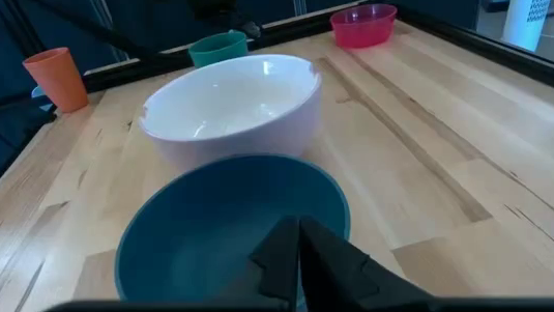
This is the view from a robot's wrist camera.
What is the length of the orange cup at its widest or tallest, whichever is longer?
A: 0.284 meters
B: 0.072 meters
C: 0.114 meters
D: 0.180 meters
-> C
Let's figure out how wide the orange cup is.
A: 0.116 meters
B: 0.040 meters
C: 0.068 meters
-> C
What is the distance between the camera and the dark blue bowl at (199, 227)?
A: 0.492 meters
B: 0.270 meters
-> B
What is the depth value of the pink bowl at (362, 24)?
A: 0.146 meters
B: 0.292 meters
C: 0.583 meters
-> C
